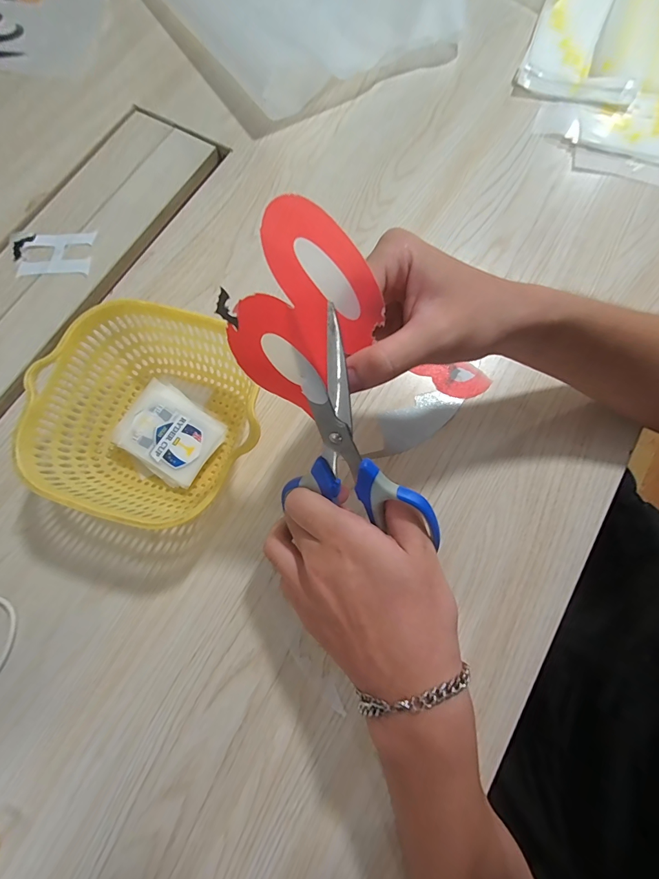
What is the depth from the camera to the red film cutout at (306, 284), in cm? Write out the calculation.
Edges: (343, 231), (257, 385)
Physical size parallel to the image plane ~ 9.3 cm
Size in the image = sqrt((343 - 257)**2 + (385 - 231)**2) = 176 px
Focal length ~ 370 px
Depth = focal length * physical size / size in the image = 370 * 9.3 / 176 = 19.6 cm
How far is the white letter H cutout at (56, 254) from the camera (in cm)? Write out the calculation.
Edges: (11, 245), (94, 242)
Physical size parallel to the image plane ~ 9.3 cm
Size in the image = sqrt((94 - 11)**2 + (245 - 242)**2) = 83 px
Depth = focal length * physical size / size in the image = 370 * 9.3 / 83 = 41.5 cm
